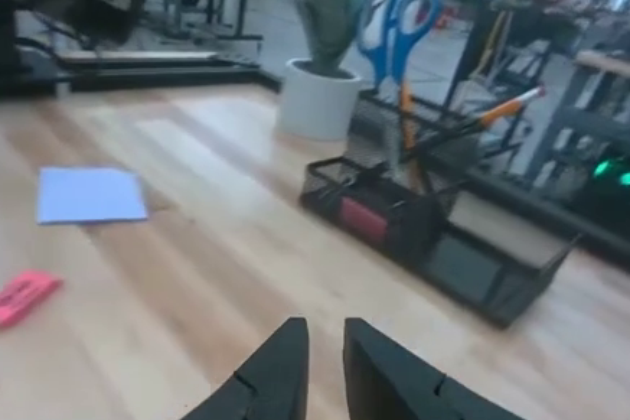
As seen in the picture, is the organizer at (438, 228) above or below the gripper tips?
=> The organizer at (438, 228) appears above the gripper tips in the picture.
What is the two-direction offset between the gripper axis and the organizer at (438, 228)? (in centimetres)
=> You'd move 13.0cm right and 7.1cm down.
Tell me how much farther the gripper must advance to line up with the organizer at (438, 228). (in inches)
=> Around 12.0in forward.
